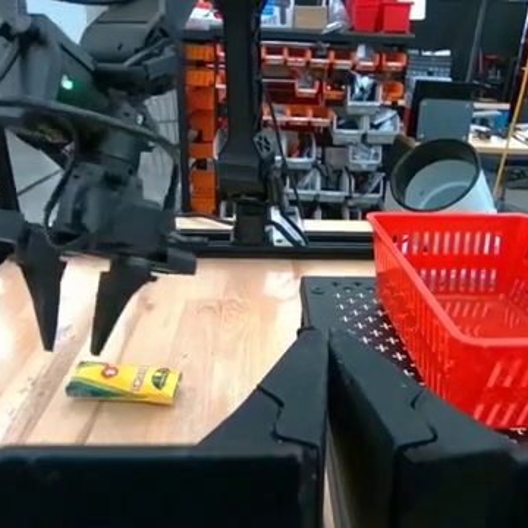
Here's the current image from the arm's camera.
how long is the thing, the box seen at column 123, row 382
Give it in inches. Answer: 3.8 in
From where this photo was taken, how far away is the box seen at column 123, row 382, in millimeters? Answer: 419 mm
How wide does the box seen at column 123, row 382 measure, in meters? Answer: 0.033 m
